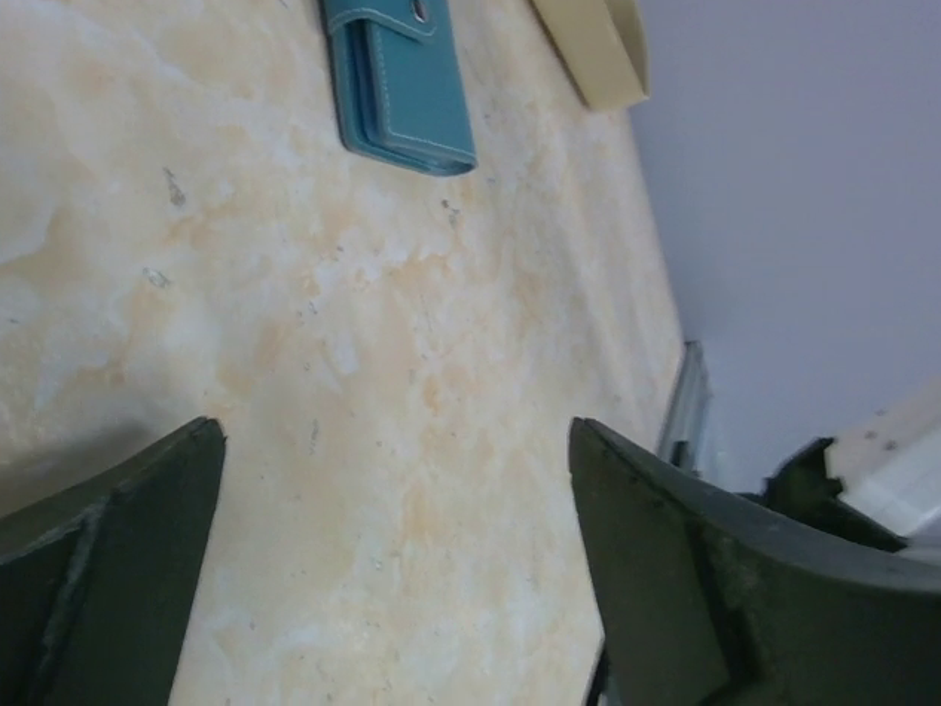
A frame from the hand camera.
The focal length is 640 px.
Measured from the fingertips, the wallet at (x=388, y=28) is 6.4in away.
